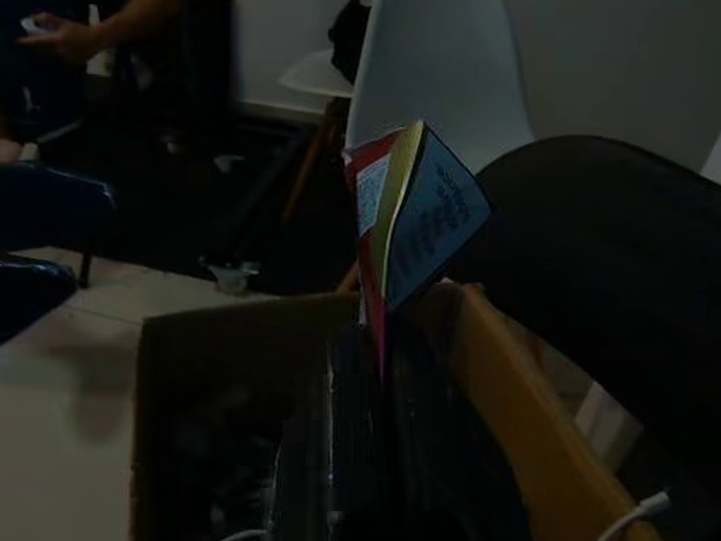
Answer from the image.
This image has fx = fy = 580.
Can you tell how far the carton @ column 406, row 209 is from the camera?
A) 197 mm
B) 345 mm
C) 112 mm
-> C
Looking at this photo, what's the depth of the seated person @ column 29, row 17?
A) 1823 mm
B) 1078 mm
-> B
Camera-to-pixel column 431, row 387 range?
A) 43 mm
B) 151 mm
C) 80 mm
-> C
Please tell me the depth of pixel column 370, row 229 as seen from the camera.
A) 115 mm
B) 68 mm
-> A
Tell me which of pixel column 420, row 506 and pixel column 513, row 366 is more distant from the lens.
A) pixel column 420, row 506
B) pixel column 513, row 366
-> B
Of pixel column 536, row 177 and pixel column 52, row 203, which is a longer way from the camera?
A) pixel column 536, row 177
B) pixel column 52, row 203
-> A
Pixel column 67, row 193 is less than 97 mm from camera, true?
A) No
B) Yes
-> A
